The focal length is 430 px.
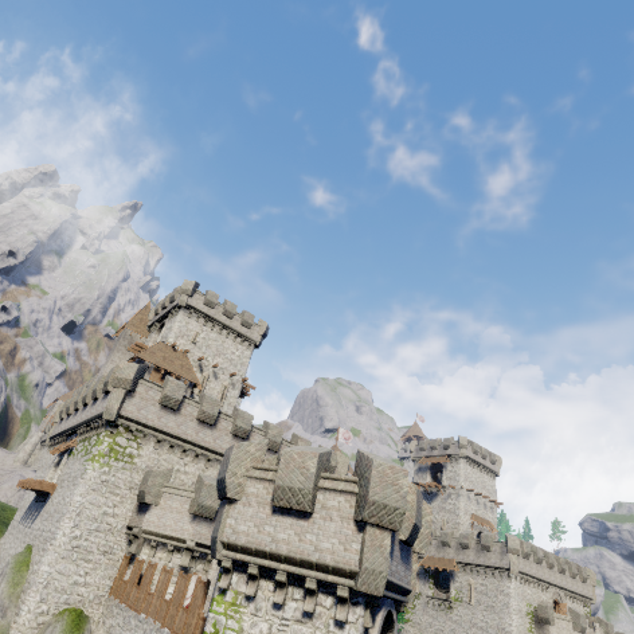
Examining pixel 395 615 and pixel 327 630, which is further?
pixel 395 615

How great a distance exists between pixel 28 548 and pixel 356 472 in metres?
25.2

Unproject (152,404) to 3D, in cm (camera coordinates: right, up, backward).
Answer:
(-1140, -614, -2958)

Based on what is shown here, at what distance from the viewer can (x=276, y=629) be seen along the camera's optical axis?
13.1 meters

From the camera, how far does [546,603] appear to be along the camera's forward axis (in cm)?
5271

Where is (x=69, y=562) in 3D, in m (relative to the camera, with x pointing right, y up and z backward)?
(-14.08, -13.94, -24.48)

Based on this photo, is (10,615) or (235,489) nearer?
(235,489)

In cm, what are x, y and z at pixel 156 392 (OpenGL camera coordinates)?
(-1129, -539, -2999)

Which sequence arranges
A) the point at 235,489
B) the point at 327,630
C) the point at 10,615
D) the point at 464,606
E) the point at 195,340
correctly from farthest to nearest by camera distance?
1. the point at 464,606
2. the point at 195,340
3. the point at 10,615
4. the point at 235,489
5. the point at 327,630

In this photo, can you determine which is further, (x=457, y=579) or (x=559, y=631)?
(x=457, y=579)

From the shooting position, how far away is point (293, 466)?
1463 centimetres

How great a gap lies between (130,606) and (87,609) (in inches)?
163

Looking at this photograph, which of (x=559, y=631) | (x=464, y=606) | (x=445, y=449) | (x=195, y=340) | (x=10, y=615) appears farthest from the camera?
(x=445, y=449)

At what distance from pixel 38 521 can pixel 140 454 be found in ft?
30.3

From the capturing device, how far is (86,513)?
25.7m

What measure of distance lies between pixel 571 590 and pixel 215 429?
56.8m

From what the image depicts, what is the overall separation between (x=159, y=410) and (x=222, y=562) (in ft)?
57.1

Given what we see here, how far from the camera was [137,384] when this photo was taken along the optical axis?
96.1 ft

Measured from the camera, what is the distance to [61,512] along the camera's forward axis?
26180mm

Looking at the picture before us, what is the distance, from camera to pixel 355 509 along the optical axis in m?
13.7

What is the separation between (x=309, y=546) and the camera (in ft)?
44.6

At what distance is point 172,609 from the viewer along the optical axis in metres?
19.4

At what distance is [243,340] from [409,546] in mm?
36988
